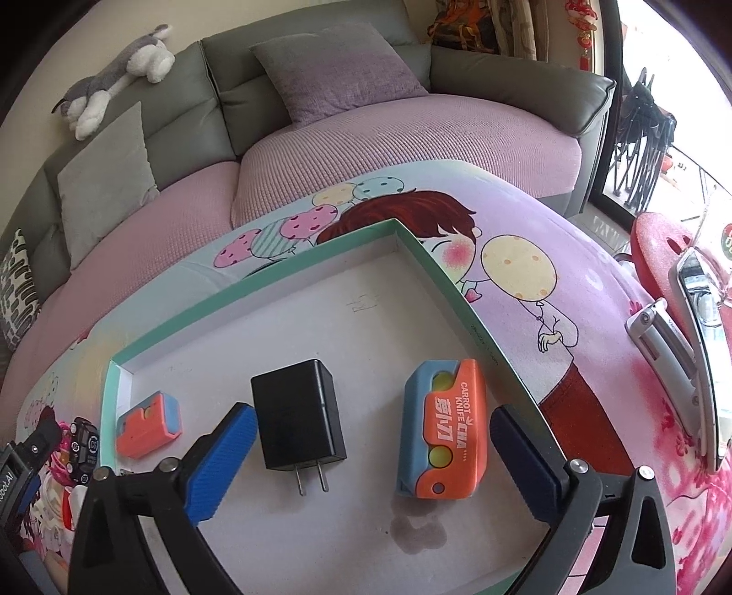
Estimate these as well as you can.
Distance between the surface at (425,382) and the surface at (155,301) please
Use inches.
Best guess: 12.1 inches.
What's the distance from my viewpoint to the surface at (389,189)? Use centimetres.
I'd say 27.9 centimetres.
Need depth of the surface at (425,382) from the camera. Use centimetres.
Its depth is about 13.5 centimetres.
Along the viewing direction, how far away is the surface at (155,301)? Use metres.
I'd say 0.257 metres.
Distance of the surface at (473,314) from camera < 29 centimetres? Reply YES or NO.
YES.
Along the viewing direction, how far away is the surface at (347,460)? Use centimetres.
Looks like 13.8 centimetres.
